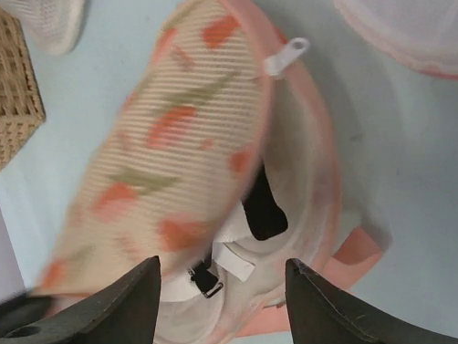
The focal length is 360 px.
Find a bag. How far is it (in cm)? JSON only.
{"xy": [212, 177], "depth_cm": 15.7}
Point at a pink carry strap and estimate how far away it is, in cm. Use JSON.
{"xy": [359, 253], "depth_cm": 19.7}
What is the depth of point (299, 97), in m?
0.157
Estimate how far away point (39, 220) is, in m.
0.623
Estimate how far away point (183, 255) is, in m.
0.161
